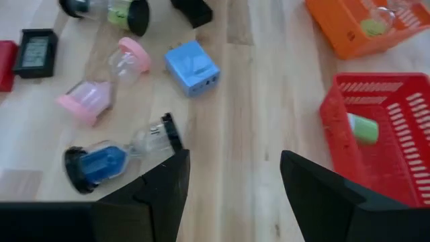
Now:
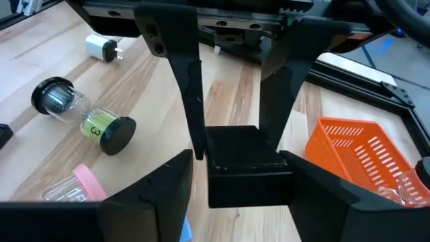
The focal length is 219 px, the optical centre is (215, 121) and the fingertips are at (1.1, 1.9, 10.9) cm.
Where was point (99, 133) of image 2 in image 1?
[124, 15]
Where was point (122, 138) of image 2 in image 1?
[142, 20]
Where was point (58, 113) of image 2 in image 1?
[85, 12]
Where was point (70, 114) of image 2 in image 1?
[95, 10]
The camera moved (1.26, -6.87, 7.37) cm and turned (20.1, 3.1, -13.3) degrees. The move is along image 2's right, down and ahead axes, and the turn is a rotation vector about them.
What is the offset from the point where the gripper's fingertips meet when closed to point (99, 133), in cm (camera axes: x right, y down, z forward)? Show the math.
Same point in image 1: (124, 15)
Lens distortion: small
Corrected for the turn = (124, 15) rotated by (-20.1, -3.1, 13.3) degrees = (137, 80)
Disparity in y = 80 − 133 = -53 px
Pixels from centre = 80 − 121 = -41 px
Depth = (focal length × move down − pixels from centre × move ahead) / disparity = (219 × (-6.87) − (-41) × 7.37) / (-53) = (-1504.53 − (-302.17)) / (-53) = -1202.36 / (-53) = 22.7 cm
Right of the camera = (x − centre x) × depth / focal length = (99 − 215) × 22.7 / 219 = -12.0 cm
Down from the camera = (y − centre y) × depth / focal length = (133 − 121) × 22.7 / 219 = 1.2 cm
From the fingertips = (right, down, depth) − fingertips = (-12.0, 1.2, 22.7) − (1.1, 1.9, 10.9) = (-13.1, -0.7, 11.8) cm
Between the fingers? no
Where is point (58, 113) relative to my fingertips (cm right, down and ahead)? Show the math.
Same point in image 1: (85, 12)
Lens distortion: small
Corrected for the turn = (85, 12) rotated by (-20.1, -3.1, 13.3) degrees = (103, 70)
Disparity in x = 103 − 58 = 45 px
Pixels from centre = 103 − 215 = -112 px
Depth = (focal length × move right − pixels from centre × move ahead) / disparity = (219 × 1.26 − (-112) × 7.37) / 45 = (275.94 − (-825.44)) / 45 = 1101.38 / 45 = 24.5 cm
Right of the camera ≈ -17.8 cm
Down from the camera ≈ -0.9 cm
From the fingertips = (right, down, depth) − fingertips = (-17.8, -0.9, 24.5) − (1.1, 1.9, 10.9) = (-18.9, -2.8, 13.6) cm
Between the fingers? no
